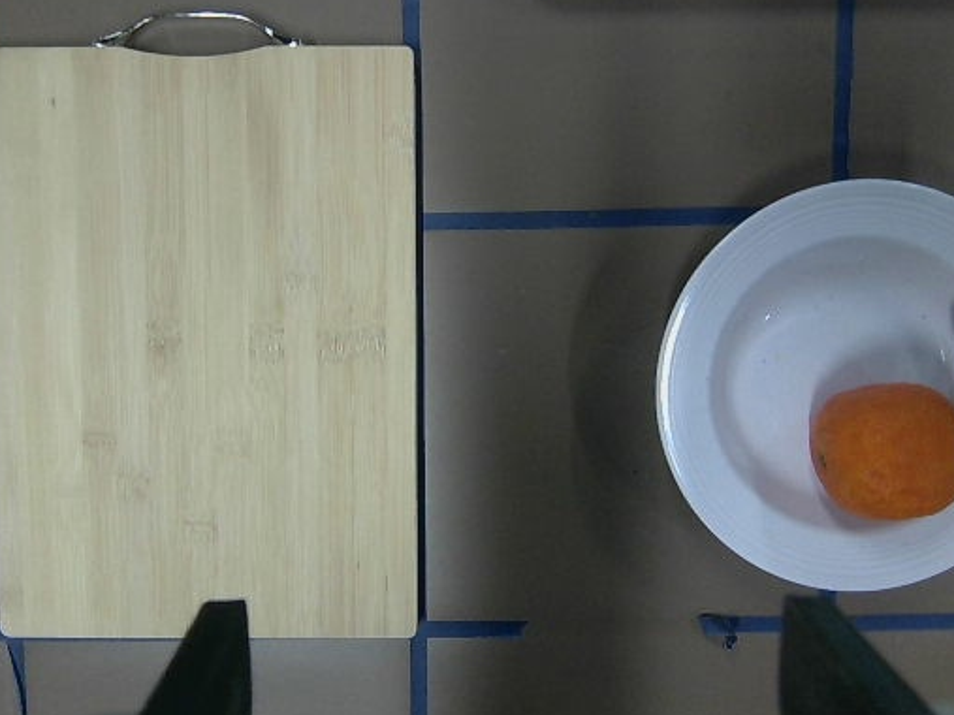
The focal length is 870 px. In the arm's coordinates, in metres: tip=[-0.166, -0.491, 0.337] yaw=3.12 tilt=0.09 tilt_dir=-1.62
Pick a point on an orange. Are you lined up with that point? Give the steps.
Orange: at (892, 454)
Spot straight below the gripper: (465, 395)
Gap right in the picture ≈ 0.217 m
Gap up in the picture ≈ -0.028 m
Picture right, in the arm's axes = (cos(yaw), sin(yaw)) = (cos(3.12), sin(3.12)) = (-1.000, 0.022)
Picture up, in the arm's axes = (-sin(yaw), cos(yaw)) = (-0.022, -1.000)
Move = gap right × picture right + gap up × picture up = 0.217 × (-1.000, 0.022) + (-0.028) × (-0.022, -1.000) = (-0.216, 0.033) m
New position = tip + move = (-0.166, -0.491) + (-0.216, 0.033) = (-0.382, -0.458) m
Distance to move = √((-0.216)² + 0.033²) = 0.219 m
Lined up (within 0.02 m)? 0.219 ≥ 0.02, so no
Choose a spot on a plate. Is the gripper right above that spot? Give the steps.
Plate: at (855, 281)
Spot straight below the gripper: (465, 395)
Gap right in the picture ≈ 0.219 m
Gap up in the picture ≈ 0.061 m
Picture right, in the arm's axes = (cos(yaw), sin(yaw)) = (cos(3.12), sin(3.12)) = (-1.000, 0.022)
Picture up, in the arm's axes = (-sin(yaw), cos(yaw)) = (-0.022, -1.000)
Move = gap right × picture right + gap up × picture up = 0.219 × (-1.000, 0.022) + 0.061 × (-0.022, -1.000) = (-0.220, -0.056) m
New position = tip + move = (-0.166, -0.491) + (-0.220, -0.056) = (-0.386, -0.547) m
Distance to move = √((-0.220)² + (-0.056)²) = 0.227 m
Lined up (within 0.02 m)? 0.227 ≥ 0.02, so no
